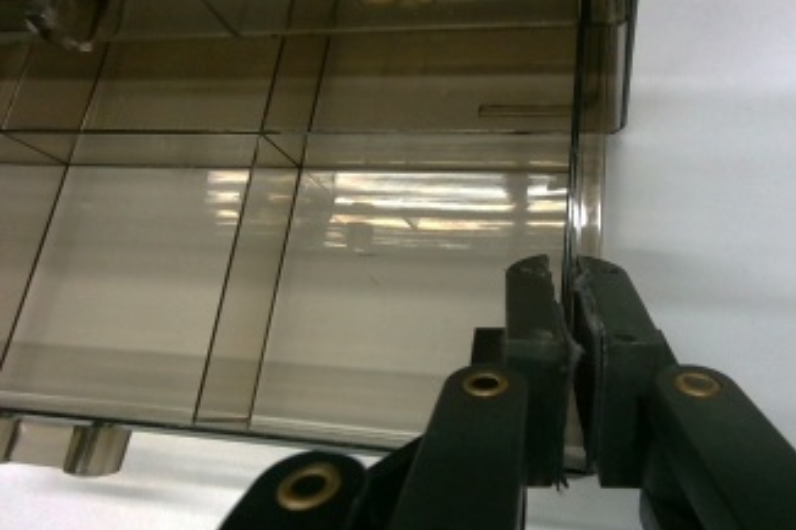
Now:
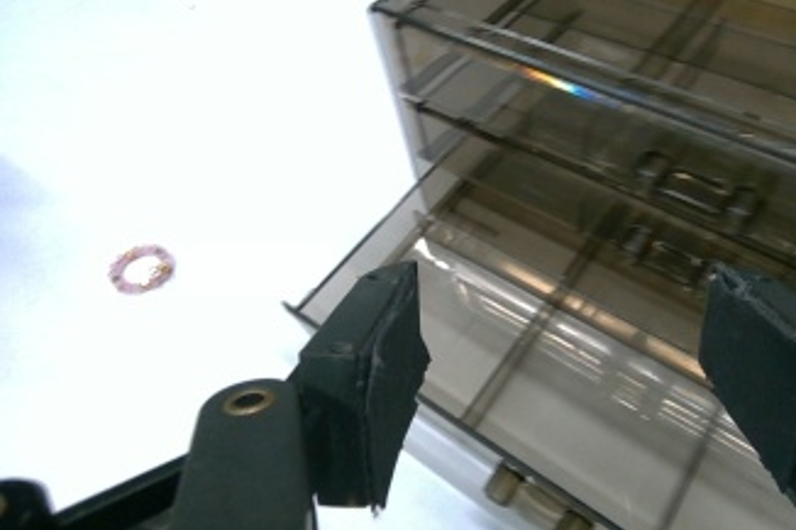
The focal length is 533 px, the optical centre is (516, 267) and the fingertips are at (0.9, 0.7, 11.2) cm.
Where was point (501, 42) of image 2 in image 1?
out of view
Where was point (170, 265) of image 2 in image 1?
out of view
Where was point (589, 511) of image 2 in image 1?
[99, 419]
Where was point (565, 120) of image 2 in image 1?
out of view
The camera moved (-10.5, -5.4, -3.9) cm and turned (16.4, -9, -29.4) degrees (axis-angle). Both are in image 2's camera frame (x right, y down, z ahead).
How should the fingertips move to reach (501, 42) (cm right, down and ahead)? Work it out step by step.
Match in image 1: out of view, so can't triangulate
Estimated depth ≈ 15.7 cm
Right of the camera = (x - centre x) · depth / focal length = (501 - 516) · 15.7 / 533 = -0.4 cm
Down from the camera = (y - centre y) · depth / focal length = (42 - 267) · 15.7 / 533 = -6.6 cm
Offset = (right, down, depth) - fingertips = (-0.4, -6.6, 15.7) - (0.9, 0.7, 11.2) = (-1.3, -7.3, 4.5) cm
Would the fingertips close on that exact spot? no
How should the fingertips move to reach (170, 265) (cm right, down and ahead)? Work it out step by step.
Match in image 1: out of view, so can't triangulate
Estimated depth ≈ 24.5 cm
Right of the camera ≈ -16.1 cm
Down from the camera ≈ -0.1 cm
Offset = (right, down, depth) - fingertips = (-16.1, -0.1, 24.5) - (0.9, 0.7, 11.2) = (-17.0, -0.8, 13.3) cm
Would the fingertips close on that exact spot? no
